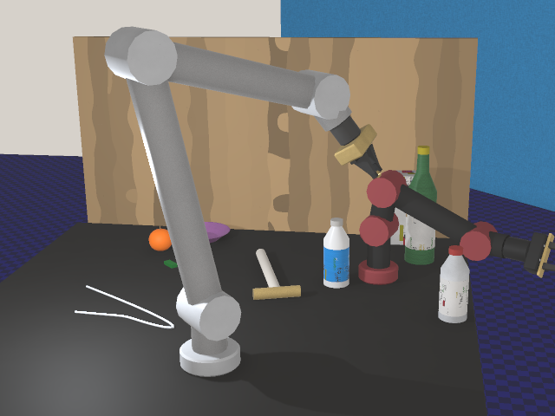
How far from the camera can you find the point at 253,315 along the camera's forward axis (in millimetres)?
1868

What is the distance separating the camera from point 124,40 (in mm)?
1380

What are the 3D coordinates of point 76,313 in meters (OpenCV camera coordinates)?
(-0.451, 0.237, 1.890)

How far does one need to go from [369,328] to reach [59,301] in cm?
72.4

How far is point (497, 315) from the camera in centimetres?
381.4

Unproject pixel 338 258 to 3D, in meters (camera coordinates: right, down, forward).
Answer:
(0.145, 0.120, 1.988)

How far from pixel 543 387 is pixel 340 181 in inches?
52.63

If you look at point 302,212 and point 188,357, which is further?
point 302,212

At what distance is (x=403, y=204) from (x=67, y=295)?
82.2 cm

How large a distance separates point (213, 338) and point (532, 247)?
77.9cm

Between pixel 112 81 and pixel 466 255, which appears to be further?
pixel 112 81

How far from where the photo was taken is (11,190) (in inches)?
234.16

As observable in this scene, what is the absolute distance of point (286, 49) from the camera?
237.3 cm

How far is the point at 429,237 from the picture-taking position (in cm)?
213.3

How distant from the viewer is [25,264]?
86.17 inches

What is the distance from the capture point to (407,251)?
7.100 ft

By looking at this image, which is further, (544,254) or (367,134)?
(544,254)
